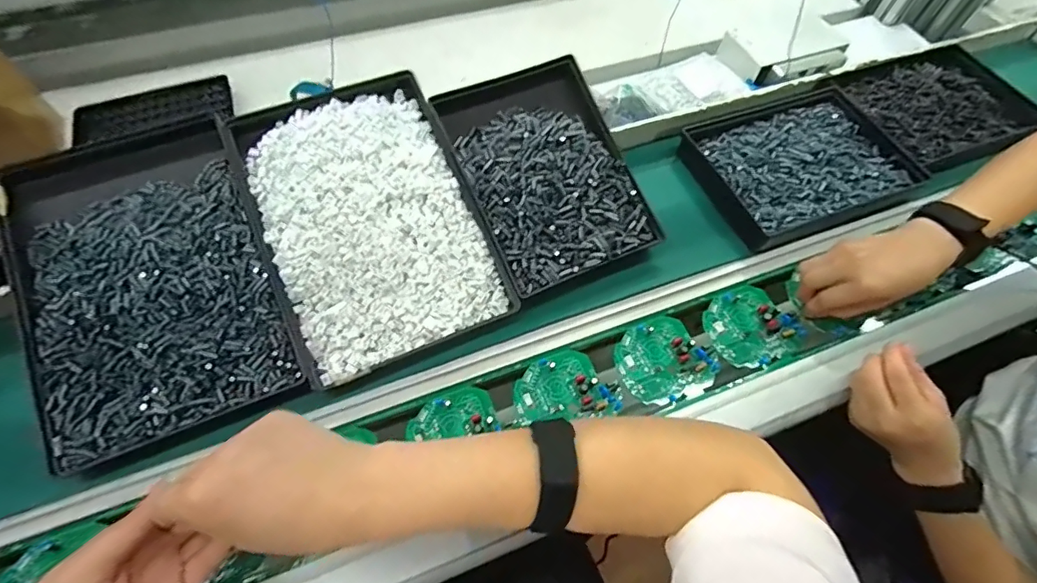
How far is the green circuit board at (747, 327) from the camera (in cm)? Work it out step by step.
Edges: (713, 298), (782, 358)
Actual size ≈ 9.3 cm
Size in pixels = √((782 − 713)² + (358 − 298)²) = 91 px
Focal length ≈ 490 px
Depth = focal length × actual size ÷ size in pixels = 490 × 9.3 ÷ 91 = 50.1 cm
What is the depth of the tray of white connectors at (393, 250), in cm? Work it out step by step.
Edges: (312, 98), (418, 351)
Actual size ≈ 26.3 cm
Size in pixels = √((418 − 312)² + (351 − 98)²) = 274 px
Depth = focal length × actual size ÷ size in pixels = 490 × 26.3 ÷ 274 = 47.0 cm
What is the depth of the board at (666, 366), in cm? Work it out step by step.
Edges: (628, 329), (694, 397)
Actual size ≈ 9.3 cm
Size in pixels = √((694 − 628)² + (397 − 329)²) = 95 px
Depth = focal length × actual size ÷ size in pixels = 490 × 9.3 ÷ 95 = 48.0 cm
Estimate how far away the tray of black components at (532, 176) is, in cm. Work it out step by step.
Edges: (504, 75), (593, 270)
Actual size ≈ 22.3 cm
Size in pixels = √((593 − 504)² + (270 − 75)²) = 214 px
Depth = focal length × actual size ÷ size in pixels = 490 × 22.3 ÷ 214 = 51.1 cm
